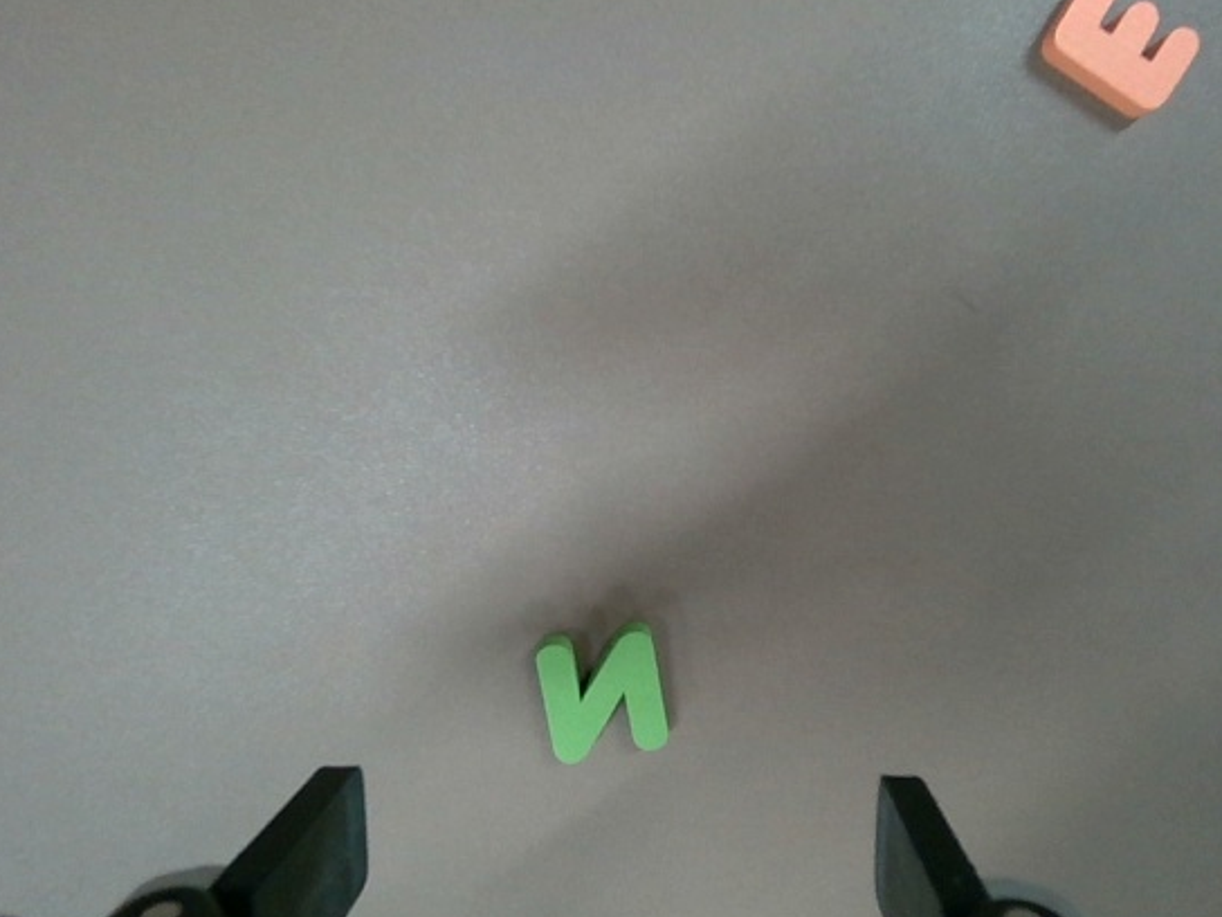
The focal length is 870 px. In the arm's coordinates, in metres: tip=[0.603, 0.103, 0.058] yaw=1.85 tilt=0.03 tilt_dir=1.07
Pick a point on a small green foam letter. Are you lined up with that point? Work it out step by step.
Small green foam letter: at (627, 675)
Where the gripper would land: (630, 709)
Gap right in the picture ≈ 0.000 m
Gap up in the picture ≈ 0.009 m
Picture right, in the arm's axes = (cos(yaw), sin(yaw)) = (cos(1.85), sin(1.85)) = (-0.276, 0.961)
Picture up, in the arm's axes = (-sin(yaw), cos(yaw)) = (-0.961, -0.276)
Move = gap right · picture right + gap up · picture up = 0.000 · (-0.276, 0.961) + 0.009 · (-0.961, -0.276) = (-0.009, -0.002) m
New position = tip + move = (0.603, 0.103) + (-0.009, -0.002) = (0.594, 0.101) m
Distance to move = √((-0.009)² + (-0.002)²) = 0.009 m
Lined up (within 0.02 m)? 0.009 < 0.02, so yes
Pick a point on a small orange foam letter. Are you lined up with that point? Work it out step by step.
Small orange foam letter: at (1106, 61)
Where the gripper would land: (630, 709)
Gap right in the picture ≈ 0.115 m
Gap up in the picture ≈ 0.155 m
Picture right, in the arm's axes = (cos(yaw), sin(yaw)) = (cos(1.85), sin(1.85)) = (-0.276, 0.961)
Picture up, in the arm's axes = (-sin(yaw), cos(yaw)) = (-0.961, -0.276)
Move = gap right · picture right + gap up · picture up = 0.115 · (-0.276, 0.961) + 0.155 · (-0.961, -0.276) = (-0.181, 0.068) m
New position = tip + move = (0.603, 0.103) + (-0.181, 0.068) = (0.422, 0.171) m
Distance to move = √((-0.181)² + 0.068²) = 0.193 m
Lined up (within 0.02 m)? 0.193 ≥ 0.02, so no
